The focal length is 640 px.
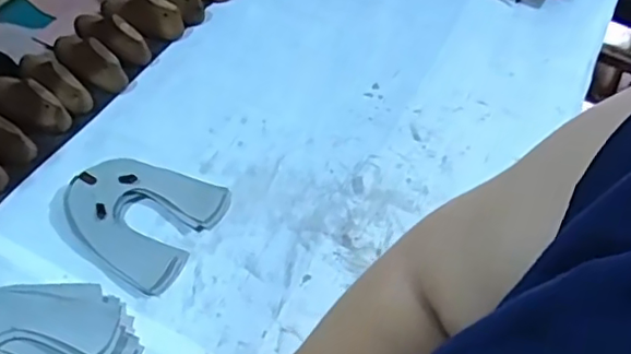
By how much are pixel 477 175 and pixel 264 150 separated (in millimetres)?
287

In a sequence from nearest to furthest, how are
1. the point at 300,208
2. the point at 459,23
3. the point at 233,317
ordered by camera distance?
1. the point at 233,317
2. the point at 300,208
3. the point at 459,23

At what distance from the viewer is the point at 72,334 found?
0.624 metres

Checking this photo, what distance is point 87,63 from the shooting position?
875mm

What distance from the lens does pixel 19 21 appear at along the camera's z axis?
1.164 m

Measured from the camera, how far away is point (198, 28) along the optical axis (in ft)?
3.213

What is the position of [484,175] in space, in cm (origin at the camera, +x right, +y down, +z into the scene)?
(22.5, -0.2, 86.7)

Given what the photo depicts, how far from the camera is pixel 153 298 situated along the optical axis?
2.292 feet

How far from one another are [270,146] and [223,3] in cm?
29.6

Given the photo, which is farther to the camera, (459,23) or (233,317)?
(459,23)

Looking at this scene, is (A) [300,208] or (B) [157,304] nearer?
(B) [157,304]

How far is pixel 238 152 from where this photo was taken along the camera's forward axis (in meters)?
0.838

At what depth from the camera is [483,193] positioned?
16.81 inches

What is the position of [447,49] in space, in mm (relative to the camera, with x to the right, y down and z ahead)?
(202, -196, 1002)

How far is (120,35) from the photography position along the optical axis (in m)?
0.893

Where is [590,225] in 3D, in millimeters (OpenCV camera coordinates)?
(117, 21, 277)

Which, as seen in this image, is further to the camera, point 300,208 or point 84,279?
point 300,208

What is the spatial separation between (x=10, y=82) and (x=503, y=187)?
69.6 centimetres

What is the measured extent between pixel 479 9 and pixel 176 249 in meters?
0.677

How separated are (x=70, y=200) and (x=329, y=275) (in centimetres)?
32.1

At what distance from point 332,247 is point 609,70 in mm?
1224

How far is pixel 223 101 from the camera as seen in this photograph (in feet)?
2.891

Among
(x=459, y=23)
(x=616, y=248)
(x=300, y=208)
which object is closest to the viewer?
(x=616, y=248)
